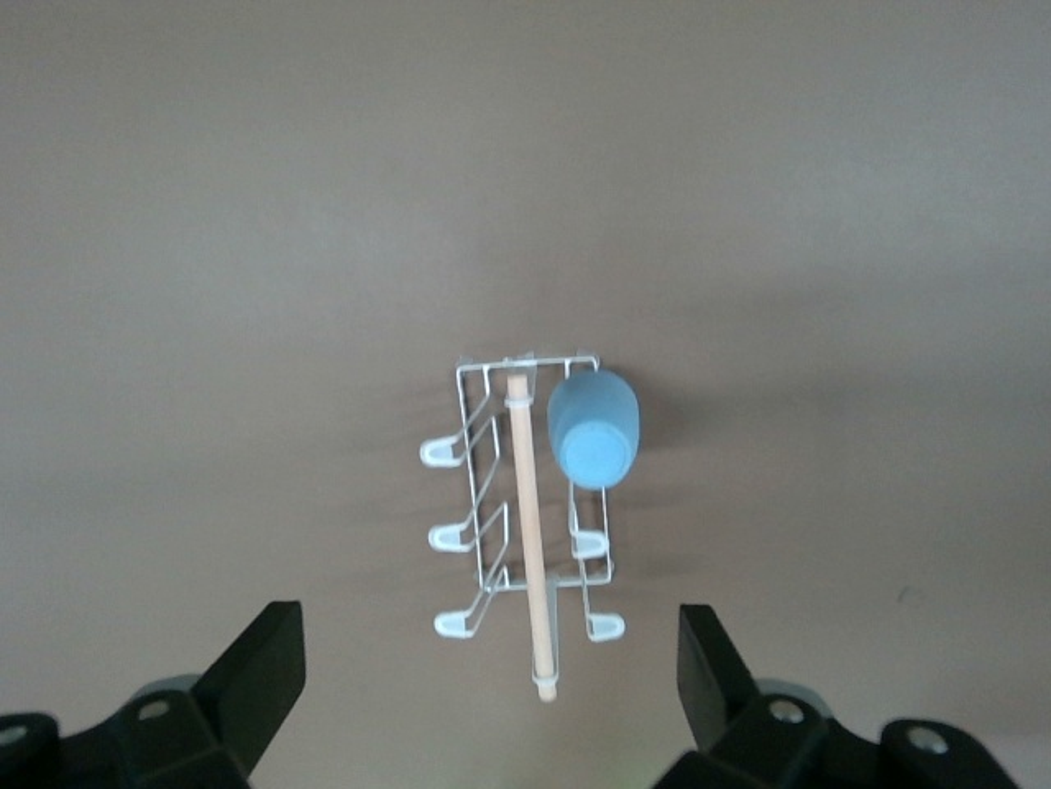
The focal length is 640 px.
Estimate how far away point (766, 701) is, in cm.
11.1
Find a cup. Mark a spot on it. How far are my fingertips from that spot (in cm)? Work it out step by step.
Where the fingertips would meet: at (490, 642), depth ≈ 16.4 cm
Cup: at (592, 428), depth ≈ 45.5 cm
Ahead = object depth − fingertip depth = 45.5 − 16.4 = 29.1 cm
Right of the fingertips ≈ 5.4 cm
Down from the fingertips ≈ -4.3 cm
Total distance = √(ahead² + right² + down²) = √(29.1² + 5.4² + (-4.3)²) = 29.9 cm
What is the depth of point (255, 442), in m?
0.636
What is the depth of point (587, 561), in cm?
64.7
